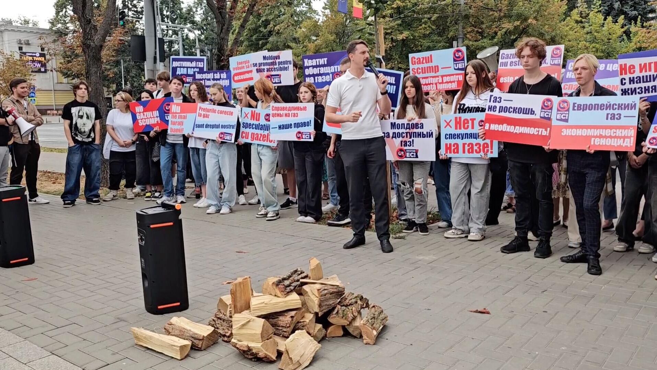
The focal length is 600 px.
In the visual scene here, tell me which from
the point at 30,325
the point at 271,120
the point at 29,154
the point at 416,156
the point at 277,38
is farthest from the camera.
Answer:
the point at 277,38

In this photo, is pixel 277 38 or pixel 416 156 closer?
pixel 416 156

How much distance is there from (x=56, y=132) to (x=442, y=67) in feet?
142

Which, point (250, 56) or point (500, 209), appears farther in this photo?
point (250, 56)

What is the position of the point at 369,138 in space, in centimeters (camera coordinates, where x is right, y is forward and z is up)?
(49, 721, 56)

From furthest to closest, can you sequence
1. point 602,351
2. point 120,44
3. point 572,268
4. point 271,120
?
point 120,44, point 271,120, point 572,268, point 602,351

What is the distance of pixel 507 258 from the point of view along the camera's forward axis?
6.70 metres

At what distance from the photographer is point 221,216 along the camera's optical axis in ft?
32.6

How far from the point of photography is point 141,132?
447 inches

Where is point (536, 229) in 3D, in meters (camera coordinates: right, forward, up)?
(2.61, 7.51, -0.55)

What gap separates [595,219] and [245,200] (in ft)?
22.5

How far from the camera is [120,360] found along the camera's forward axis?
4250 millimetres

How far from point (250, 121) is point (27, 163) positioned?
4793mm

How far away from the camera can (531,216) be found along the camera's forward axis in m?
7.38

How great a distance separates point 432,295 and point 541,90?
107 inches

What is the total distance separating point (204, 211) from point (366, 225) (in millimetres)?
3307

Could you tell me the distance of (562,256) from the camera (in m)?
6.74

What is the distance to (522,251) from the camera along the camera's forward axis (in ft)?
22.9

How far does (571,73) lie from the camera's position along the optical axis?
9062 millimetres

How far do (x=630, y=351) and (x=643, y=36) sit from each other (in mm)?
26104

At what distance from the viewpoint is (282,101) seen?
9961 mm

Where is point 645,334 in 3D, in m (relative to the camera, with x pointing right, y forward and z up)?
(2.35, 4.44, -1.10)
